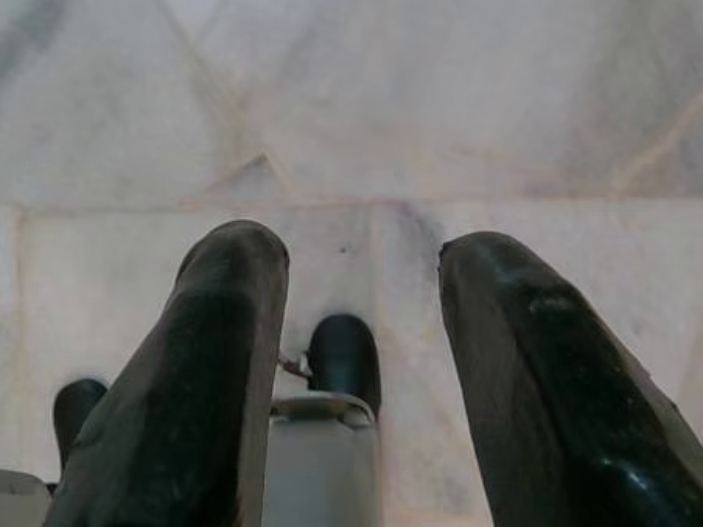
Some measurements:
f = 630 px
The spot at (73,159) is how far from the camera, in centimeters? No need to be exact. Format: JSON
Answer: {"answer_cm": 66}
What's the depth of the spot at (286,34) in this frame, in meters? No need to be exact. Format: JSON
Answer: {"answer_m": 0.64}
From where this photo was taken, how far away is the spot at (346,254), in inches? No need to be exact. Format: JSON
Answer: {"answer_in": 26}
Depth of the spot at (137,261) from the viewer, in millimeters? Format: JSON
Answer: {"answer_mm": 662}
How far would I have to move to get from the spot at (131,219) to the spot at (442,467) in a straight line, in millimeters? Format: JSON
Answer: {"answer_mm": 414}
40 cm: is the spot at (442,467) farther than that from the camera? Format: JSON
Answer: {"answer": true}
